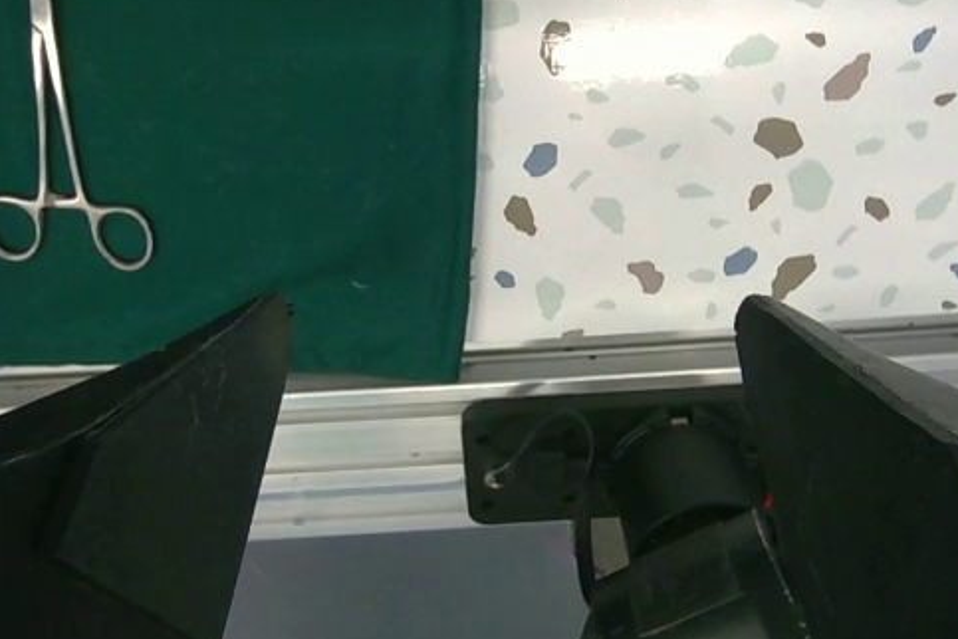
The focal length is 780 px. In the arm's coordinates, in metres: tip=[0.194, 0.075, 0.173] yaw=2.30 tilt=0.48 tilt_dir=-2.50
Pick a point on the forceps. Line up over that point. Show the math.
Forceps: at (44, 2)
Spot straight below the gripper: (497, 100)
Offset right in the picture ≈ -0.162 m
Offset up in the picture ≈ 0.040 m
Picture right, in the arm's axes = (cos(yaw), sin(yaw)) = (cos(2.30), sin(2.30)) = (-0.666, 0.746)
Picture up, in the arm's axes = (-sin(yaw), cos(yaw)) = (-0.746, -0.666)
Move = offset right · picture right + offset up · picture up = -0.162 · (-0.666, 0.746) + 0.040 · (-0.746, -0.666) = (0.078, -0.147) m
New position = tip + move = (0.194, 0.075) + (0.078, -0.147) = (0.272, -0.072) m
Distance to move = √(0.078² + (-0.147)²) = 0.166 m
Lined up before moving (within 0.02 m)? 0.166 ≥ 0.02, so no
